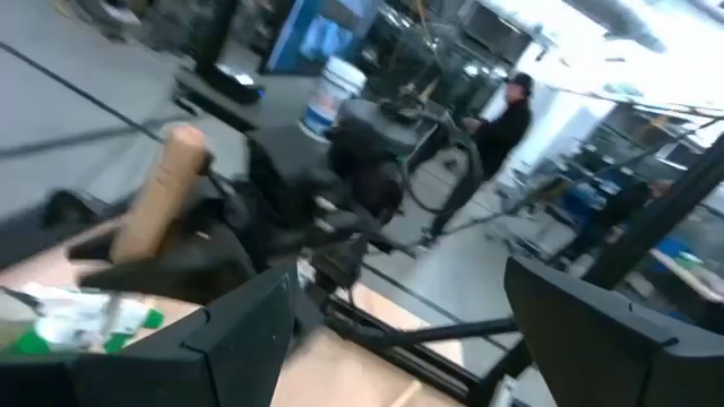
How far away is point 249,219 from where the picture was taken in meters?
0.247

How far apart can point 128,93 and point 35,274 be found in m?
2.853

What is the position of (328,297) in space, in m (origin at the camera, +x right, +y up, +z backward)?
(-0.066, -0.165, -0.667)

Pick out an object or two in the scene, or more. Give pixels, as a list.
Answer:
- person (505, 124)

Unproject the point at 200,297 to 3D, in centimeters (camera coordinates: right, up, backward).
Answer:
(-10.0, -5.5, -22.3)

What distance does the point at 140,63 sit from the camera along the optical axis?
3.338m

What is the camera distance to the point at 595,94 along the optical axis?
166.24 inches

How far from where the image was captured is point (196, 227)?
232 mm

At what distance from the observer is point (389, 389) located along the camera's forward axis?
621mm

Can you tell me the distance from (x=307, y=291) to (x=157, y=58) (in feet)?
13.043

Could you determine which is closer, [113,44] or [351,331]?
[351,331]

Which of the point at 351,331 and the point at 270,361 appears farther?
the point at 351,331

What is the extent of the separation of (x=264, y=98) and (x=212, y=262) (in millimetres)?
952

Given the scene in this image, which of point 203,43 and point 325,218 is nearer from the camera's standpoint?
point 325,218

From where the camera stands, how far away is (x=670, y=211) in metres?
0.523

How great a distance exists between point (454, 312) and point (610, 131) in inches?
122.92

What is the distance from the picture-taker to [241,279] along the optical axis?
0.226 m

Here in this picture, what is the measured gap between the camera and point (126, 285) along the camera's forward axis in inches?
7.74
